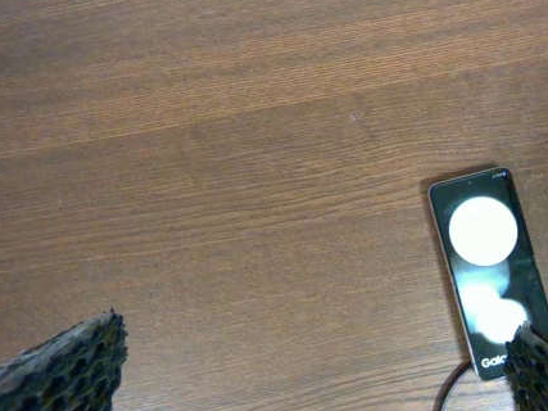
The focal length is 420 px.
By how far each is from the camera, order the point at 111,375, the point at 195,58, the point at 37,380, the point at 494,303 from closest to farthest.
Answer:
the point at 37,380 → the point at 111,375 → the point at 494,303 → the point at 195,58

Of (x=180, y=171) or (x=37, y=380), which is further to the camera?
(x=180, y=171)

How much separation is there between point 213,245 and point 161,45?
18.1 cm

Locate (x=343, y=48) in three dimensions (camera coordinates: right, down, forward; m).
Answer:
(0.061, -0.137, 0.354)

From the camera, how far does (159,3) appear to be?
37.6 centimetres

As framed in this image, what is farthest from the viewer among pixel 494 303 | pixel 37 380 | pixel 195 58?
pixel 195 58

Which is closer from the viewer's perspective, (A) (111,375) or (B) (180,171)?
(A) (111,375)

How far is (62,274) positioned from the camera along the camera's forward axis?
1.244ft

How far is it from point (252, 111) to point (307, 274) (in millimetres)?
147

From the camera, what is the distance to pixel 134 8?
0.379m

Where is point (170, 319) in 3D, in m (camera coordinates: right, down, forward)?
(-0.086, 0.095, 0.366)

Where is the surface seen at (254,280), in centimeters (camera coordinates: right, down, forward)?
(-1.5, 6.3, 35.8)

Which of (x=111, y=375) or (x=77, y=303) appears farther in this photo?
(x=77, y=303)

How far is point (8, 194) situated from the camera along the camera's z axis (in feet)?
1.272

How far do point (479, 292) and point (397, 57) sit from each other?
0.689 ft

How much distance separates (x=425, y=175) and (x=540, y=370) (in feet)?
0.908

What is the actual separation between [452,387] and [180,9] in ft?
1.308

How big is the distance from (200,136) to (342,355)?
0.722ft

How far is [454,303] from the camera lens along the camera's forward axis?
0.335 meters

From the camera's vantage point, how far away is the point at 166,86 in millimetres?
373

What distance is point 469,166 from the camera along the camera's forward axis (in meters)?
0.337

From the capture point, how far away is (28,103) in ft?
1.274

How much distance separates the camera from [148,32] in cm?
37.7
